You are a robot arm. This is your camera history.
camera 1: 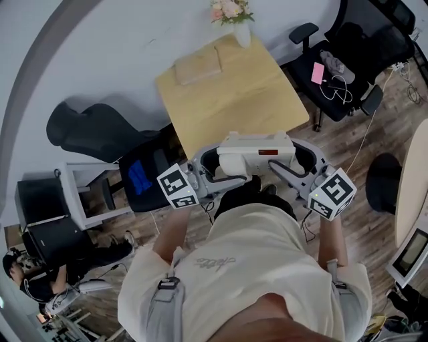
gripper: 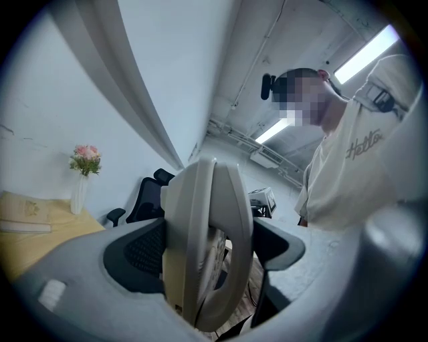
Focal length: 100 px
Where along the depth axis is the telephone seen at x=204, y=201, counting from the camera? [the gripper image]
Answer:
9 cm
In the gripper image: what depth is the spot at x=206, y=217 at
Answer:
9 cm
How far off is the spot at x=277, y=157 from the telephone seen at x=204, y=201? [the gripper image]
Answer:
355 cm
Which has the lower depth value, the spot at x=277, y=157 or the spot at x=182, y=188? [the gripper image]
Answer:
the spot at x=182, y=188
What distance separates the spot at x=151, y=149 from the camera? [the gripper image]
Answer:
103 cm
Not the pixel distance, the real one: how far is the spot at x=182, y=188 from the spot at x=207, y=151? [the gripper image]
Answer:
339 cm
